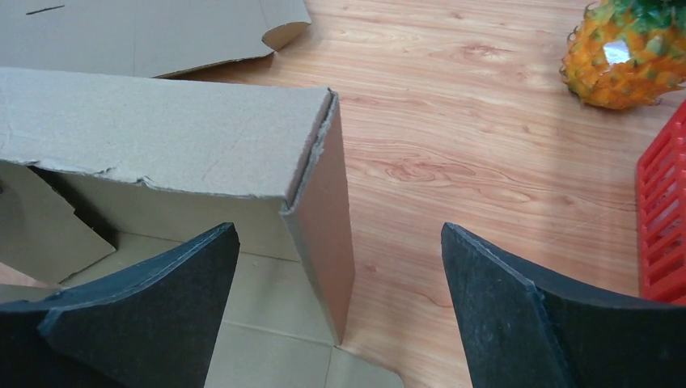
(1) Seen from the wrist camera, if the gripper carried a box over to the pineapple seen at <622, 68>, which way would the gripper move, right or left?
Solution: right
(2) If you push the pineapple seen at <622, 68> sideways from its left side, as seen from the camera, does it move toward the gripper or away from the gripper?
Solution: away from the gripper
